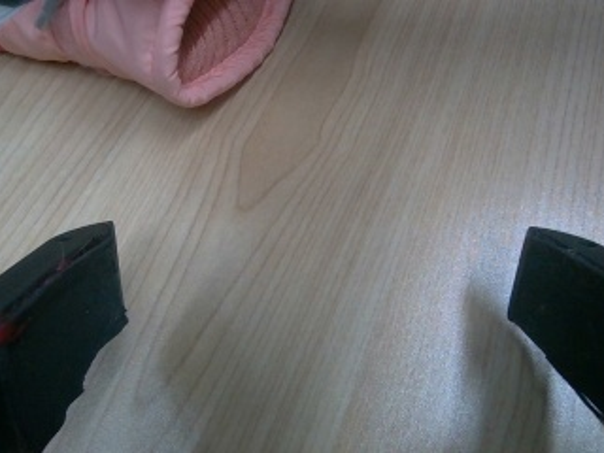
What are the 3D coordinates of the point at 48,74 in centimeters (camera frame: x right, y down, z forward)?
(-10.4, -6.3, 16.2)

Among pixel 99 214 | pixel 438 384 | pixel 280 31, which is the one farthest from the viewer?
pixel 280 31

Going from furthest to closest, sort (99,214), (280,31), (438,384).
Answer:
(280,31)
(99,214)
(438,384)

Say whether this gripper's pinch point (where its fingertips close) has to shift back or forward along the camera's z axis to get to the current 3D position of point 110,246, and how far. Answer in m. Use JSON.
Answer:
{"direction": "back", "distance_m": 0.031}

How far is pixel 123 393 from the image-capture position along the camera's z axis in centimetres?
10.1

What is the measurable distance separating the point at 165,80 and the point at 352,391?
10.3cm

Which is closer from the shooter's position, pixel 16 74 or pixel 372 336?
pixel 372 336

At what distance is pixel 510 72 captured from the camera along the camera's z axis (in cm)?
13.9

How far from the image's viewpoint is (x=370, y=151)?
0.423 ft

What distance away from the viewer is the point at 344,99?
0.140 meters

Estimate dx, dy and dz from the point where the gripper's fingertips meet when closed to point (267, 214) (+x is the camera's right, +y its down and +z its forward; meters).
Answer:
(-0.013, -0.011, 0.008)

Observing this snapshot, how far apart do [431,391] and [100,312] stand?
0.075 meters

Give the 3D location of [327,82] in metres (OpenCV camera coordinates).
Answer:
(0.009, -0.051, 0.145)

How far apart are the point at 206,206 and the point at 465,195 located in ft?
0.249

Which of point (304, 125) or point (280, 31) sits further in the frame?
point (280, 31)

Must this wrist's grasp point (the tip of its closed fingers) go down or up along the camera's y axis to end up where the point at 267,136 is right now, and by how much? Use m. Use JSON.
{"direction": "up", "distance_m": 0.037}

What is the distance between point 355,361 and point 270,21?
0.128m

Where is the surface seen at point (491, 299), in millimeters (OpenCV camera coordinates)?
(47, 18, 105)

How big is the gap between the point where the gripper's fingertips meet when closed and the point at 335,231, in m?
0.010

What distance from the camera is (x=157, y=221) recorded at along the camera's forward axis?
12.4cm

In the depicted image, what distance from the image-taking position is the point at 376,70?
14.5 centimetres

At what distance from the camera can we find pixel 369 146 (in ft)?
0.427

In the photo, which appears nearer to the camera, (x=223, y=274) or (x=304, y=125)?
(x=223, y=274)

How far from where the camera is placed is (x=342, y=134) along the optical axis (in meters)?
0.133

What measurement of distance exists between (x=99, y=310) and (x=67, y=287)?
12 millimetres

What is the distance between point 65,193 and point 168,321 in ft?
0.202

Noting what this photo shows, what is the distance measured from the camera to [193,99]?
0.132 m
